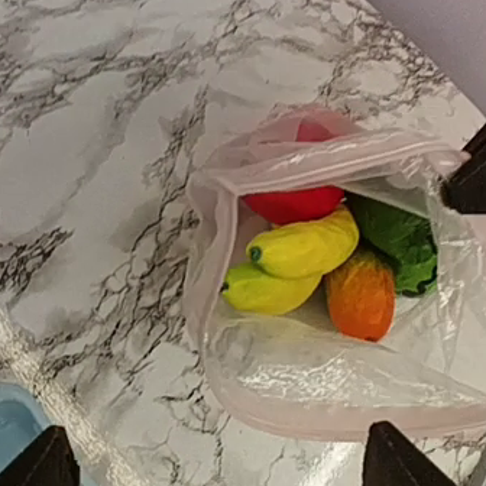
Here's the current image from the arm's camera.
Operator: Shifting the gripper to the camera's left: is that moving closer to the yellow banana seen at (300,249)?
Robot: No
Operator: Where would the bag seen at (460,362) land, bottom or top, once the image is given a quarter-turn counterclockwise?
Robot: Top
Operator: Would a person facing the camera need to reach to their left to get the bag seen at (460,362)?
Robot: Yes
